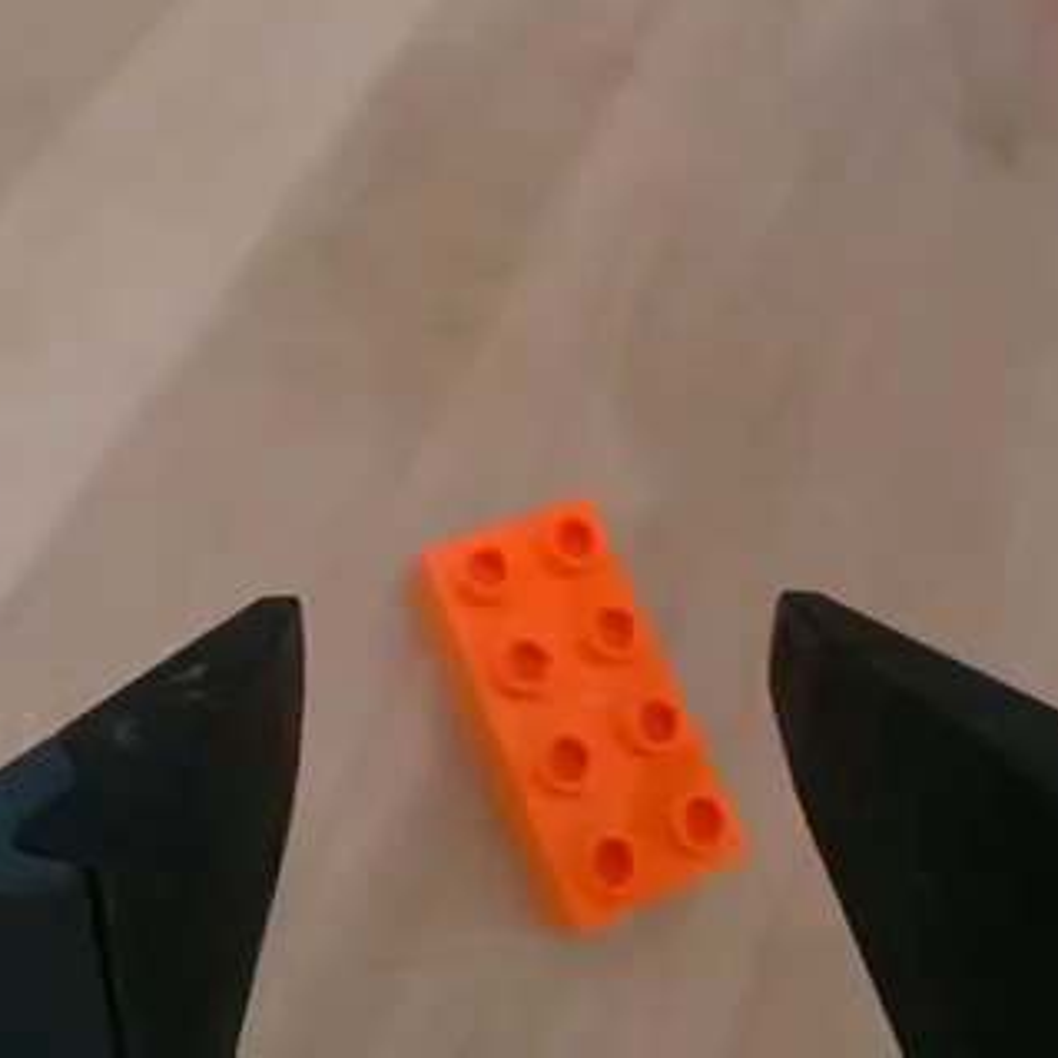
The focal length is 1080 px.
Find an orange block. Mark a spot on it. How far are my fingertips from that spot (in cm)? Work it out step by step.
Where the fingertips would meet: pixel (530, 660), depth ≈ 11.0 cm
Orange block: pixel (608, 791), depth ≈ 16.3 cm
Forward = object depth - fingertip depth = 16.3 - 11.0 = 5.3 cm
Right of the fingertips ≈ 1.7 cm
Down from the fingertips ≈ 3.0 cm
Straight-line distance = √(forward² + right² + down²) = √(5.3² + 1.7² + 3.0²) = 6.3 cm
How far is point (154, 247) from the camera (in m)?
0.21
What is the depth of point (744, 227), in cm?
23.7
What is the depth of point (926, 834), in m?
0.08
